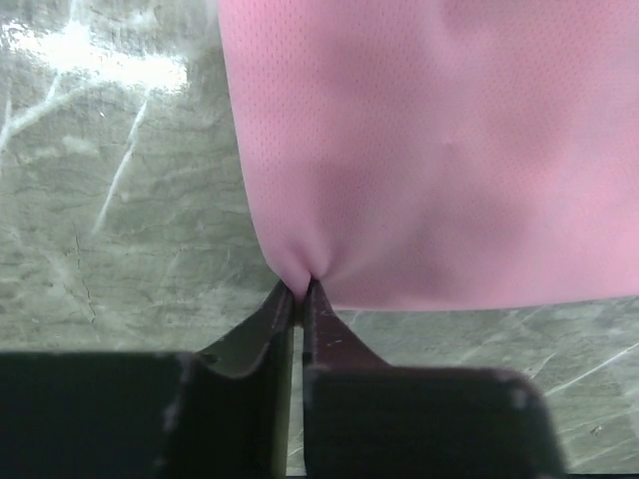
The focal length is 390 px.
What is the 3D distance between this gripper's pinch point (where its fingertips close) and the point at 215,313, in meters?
0.04

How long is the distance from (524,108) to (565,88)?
0.01 meters

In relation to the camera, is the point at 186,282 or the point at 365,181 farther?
the point at 186,282

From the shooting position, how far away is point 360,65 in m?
0.10

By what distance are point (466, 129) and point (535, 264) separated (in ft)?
0.23

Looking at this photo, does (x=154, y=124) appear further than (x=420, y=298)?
No

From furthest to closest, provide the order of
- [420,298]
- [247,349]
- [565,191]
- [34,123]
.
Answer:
[420,298] > [565,191] > [34,123] > [247,349]

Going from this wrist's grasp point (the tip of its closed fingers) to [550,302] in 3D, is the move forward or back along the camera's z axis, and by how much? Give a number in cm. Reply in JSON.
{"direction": "forward", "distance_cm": 2.0}

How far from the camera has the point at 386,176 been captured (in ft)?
0.40

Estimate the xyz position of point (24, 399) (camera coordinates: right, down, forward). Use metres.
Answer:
(-0.024, 0.013, 0.032)

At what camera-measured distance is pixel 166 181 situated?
0.391ft

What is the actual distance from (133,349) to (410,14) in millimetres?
159

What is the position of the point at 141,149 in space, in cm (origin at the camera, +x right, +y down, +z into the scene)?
(-5.1, -2.7, 11.2)

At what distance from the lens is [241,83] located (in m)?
0.10

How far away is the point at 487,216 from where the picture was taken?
5.26 inches

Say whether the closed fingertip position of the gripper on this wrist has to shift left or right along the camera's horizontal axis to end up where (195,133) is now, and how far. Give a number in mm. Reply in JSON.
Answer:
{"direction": "left", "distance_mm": 29}

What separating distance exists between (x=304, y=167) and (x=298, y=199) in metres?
0.01

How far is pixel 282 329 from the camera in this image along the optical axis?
0.315 ft

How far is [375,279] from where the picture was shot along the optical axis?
14.9 cm

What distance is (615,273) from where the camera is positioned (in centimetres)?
16.0

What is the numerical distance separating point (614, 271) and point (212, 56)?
0.566ft

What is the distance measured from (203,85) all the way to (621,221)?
0.15 metres

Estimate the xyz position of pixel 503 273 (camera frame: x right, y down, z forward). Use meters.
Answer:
(0.073, 0.012, 0.152)

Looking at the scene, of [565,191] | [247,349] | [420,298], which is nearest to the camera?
[247,349]

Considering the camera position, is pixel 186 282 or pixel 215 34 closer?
pixel 215 34

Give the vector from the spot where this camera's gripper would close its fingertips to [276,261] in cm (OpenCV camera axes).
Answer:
(-0.9, -1.1, -1.2)

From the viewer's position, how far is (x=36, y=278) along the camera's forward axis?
13.6cm
